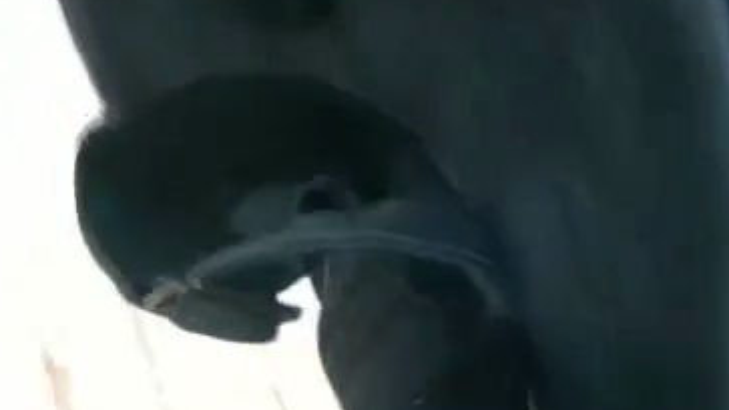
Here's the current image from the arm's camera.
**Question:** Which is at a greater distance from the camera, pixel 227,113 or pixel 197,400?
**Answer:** Pixel 197,400.

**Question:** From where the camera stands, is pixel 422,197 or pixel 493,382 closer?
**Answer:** Pixel 493,382.

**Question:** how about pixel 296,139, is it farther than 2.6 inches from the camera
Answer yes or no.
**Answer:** Yes.

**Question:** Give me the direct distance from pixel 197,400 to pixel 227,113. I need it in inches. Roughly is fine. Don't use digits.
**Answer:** Twelve inches.

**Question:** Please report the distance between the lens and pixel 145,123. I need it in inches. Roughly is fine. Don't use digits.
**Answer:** Five inches.

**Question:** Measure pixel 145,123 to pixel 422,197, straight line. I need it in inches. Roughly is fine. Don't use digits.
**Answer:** Two inches.

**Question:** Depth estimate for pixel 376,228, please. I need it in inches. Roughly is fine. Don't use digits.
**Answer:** Four inches.

